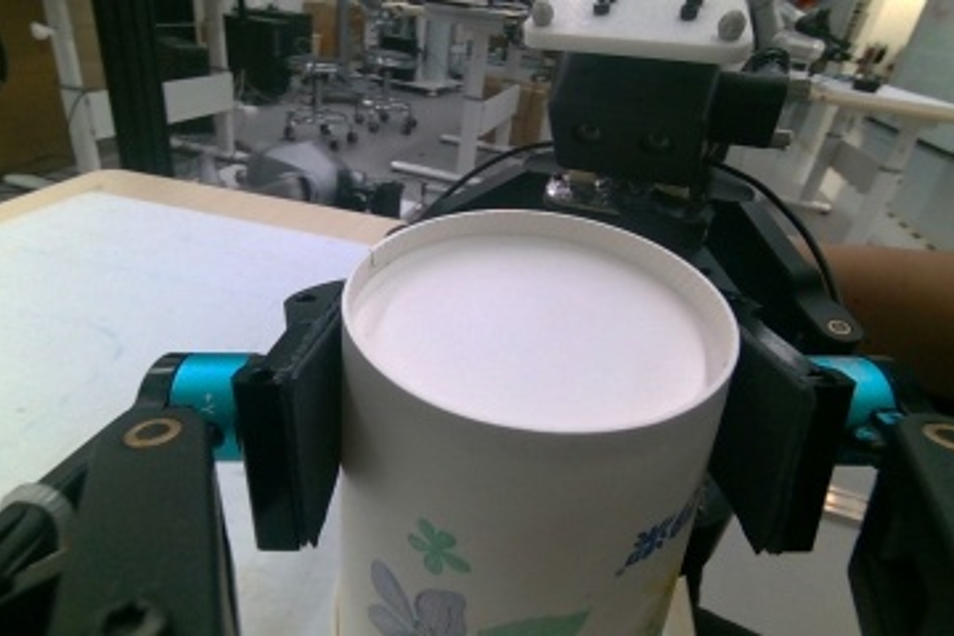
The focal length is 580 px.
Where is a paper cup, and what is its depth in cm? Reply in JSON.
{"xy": [539, 335], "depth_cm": 8.7}
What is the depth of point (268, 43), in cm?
375.7
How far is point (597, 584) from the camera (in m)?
0.08
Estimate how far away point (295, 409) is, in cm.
7.5
